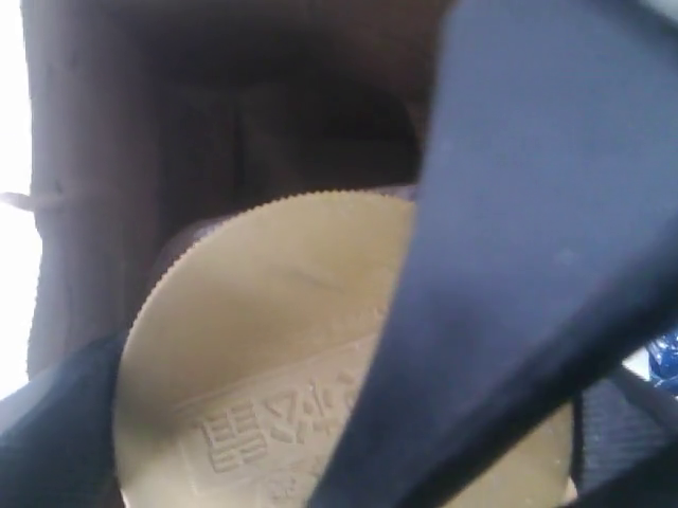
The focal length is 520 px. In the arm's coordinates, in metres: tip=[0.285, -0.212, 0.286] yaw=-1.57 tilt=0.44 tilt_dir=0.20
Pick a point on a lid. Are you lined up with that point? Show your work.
Lid: pixel (265, 319)
Where the gripper would land: (344, 369)
Offset right in the picture ≈ -0.013 m
Offset up in the picture ≈ 0.013 m
Picture right, in the arm's axes = (cos(yaw), sin(yaw)) = (cos(-1.57), sin(-1.57)) = (0.001, -1.000)
Picture up, in the arm's axes = (-sin(yaw), cos(yaw)) = (1.000, 0.001)
Move = offset right × picture right + offset up × picture up = -0.013 × (0.001, -1.000) + 0.013 × (1.000, 0.001) = (0.013, 0.013) m
Target = tip + move = (0.285, -0.212) + (0.013, 0.013) = (0.298, -0.199) m
Length of the move = √(0.013² + 0.013²) = 0.018 m
Lined up (within 0.02 m)? 0.018 < 0.02, so yes
